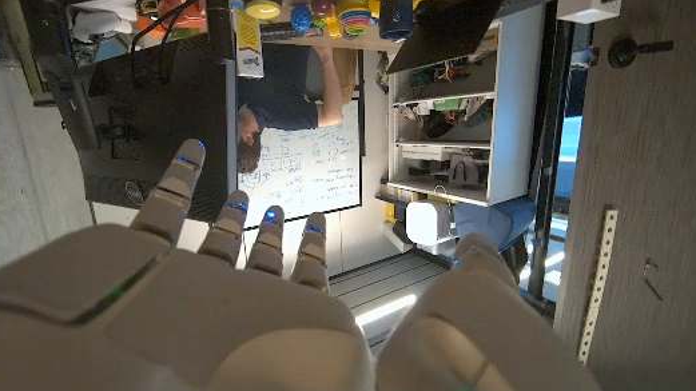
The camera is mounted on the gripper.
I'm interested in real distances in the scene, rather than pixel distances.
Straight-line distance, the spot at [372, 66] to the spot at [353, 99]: 17in.
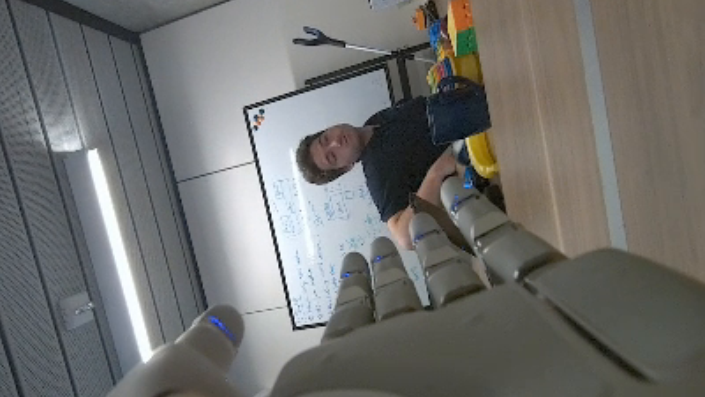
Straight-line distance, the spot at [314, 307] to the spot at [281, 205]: 21in.
